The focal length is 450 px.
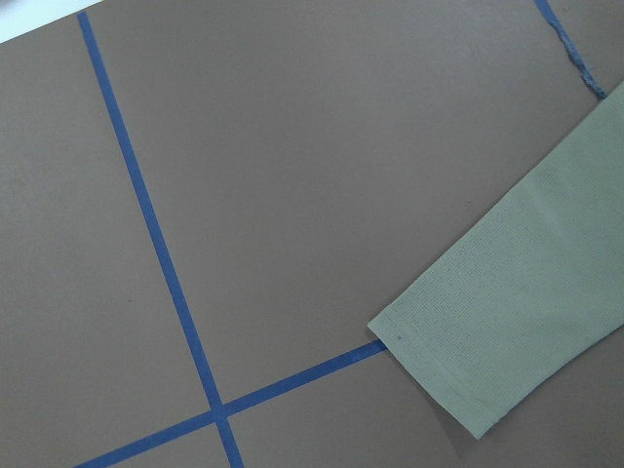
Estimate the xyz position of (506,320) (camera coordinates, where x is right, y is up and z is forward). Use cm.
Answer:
(15.5, -6.7, 36.3)

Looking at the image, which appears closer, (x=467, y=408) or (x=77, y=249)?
(x=467, y=408)

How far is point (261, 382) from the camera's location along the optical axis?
36.7cm

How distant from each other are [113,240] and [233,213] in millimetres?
107

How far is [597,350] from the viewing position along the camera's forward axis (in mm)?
356

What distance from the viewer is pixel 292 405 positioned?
0.362 meters

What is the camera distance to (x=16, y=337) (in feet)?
1.262

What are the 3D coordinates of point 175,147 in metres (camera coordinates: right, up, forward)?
(-0.123, 0.080, 0.408)

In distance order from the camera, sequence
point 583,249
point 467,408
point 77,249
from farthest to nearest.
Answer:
point 77,249, point 583,249, point 467,408

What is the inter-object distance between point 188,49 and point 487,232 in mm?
317

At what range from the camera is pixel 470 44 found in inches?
16.16

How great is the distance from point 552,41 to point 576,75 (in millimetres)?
38

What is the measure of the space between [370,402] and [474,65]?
1.000 ft

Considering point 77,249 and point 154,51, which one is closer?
point 77,249

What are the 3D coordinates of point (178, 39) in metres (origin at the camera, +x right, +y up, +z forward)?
(-0.126, 0.186, 0.428)

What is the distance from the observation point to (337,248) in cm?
38.3

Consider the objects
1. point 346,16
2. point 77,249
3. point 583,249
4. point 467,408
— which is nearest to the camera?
point 467,408

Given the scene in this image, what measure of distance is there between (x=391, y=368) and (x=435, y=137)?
0.653ft

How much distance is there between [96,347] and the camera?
1.244 feet

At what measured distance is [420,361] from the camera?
1.181 ft

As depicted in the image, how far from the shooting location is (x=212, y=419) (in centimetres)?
36.4

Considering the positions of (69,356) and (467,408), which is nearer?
(467,408)

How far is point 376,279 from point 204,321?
0.148 m
